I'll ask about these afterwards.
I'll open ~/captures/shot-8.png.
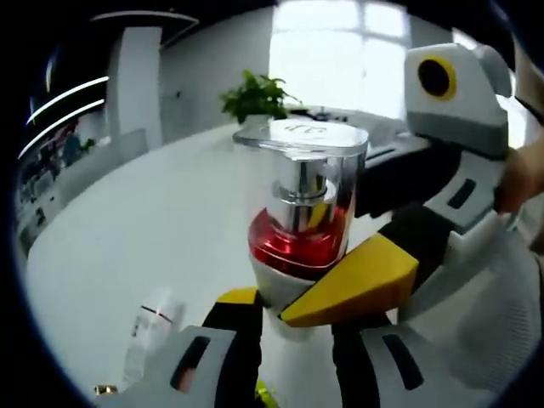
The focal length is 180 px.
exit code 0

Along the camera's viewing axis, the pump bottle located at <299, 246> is 0.068 m out.
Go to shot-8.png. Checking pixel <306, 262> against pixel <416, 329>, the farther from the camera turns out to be pixel <416, 329>.
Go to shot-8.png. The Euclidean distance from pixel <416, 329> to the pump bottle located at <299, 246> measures 0.217 m.
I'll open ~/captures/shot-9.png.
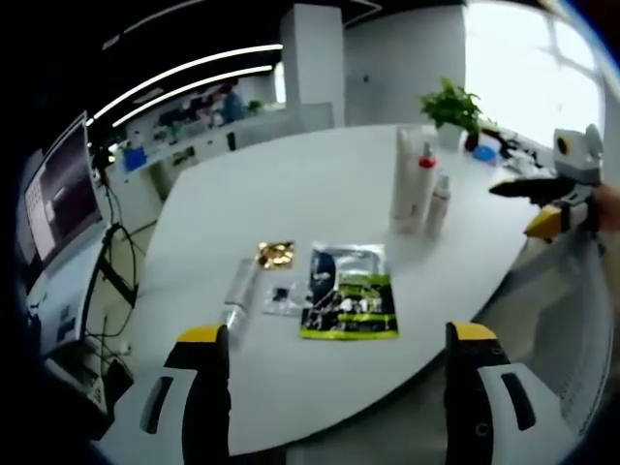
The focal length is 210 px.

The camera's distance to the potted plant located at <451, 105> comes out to 0.742 m.
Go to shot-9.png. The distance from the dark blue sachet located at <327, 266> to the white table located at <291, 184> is 0.315 m.
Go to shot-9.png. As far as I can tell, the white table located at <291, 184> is 0.536 m from the camera.
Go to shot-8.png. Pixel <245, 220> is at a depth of 0.318 m.
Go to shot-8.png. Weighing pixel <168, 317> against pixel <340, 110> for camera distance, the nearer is pixel <168, 317>.
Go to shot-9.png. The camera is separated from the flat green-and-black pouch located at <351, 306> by 0.248 m.
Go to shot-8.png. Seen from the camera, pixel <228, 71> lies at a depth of 1.803 m.
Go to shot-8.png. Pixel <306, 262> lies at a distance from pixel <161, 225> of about 0.338 m.
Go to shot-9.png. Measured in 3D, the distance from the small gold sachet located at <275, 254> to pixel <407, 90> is 2.839 m.
